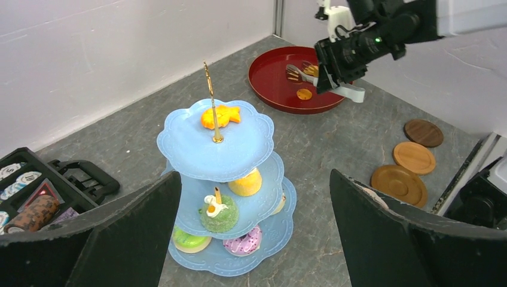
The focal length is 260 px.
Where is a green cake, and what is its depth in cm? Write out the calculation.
Pixel: (220, 223)
Edges: (202, 223), (236, 207)
Apparent span = √((236 - 202)² + (223 - 207)²) = 38 px
True span ≈ 5.4 cm
Distance = focal length · true span / apparent span = 260 · 5.4 / 38 = 36.9 cm
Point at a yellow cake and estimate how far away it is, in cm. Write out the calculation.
Pixel: (245, 186)
Edges: (234, 192), (261, 177)
Apparent span = √((261 - 234)² + (192 - 177)²) = 31 px
True span ≈ 4.8 cm
Distance = focal length · true span / apparent span = 260 · 4.8 / 31 = 40.3 cm
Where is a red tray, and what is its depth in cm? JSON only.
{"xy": [275, 89], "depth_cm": 73.3}
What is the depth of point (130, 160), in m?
0.582
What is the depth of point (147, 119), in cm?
66.6
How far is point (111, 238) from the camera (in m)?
0.077
